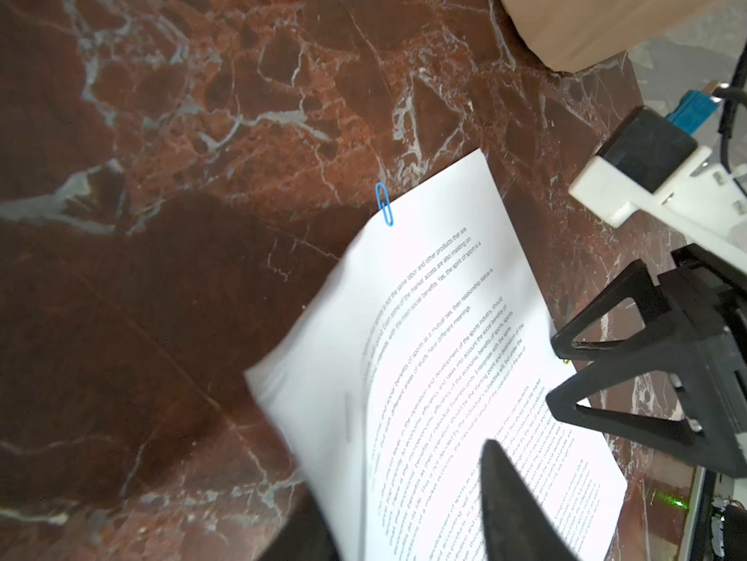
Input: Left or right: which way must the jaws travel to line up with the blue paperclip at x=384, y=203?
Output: left
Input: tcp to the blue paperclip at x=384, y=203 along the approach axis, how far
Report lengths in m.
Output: 0.101
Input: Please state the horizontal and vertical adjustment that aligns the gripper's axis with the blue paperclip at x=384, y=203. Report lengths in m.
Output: 0.018 left, 0.046 up
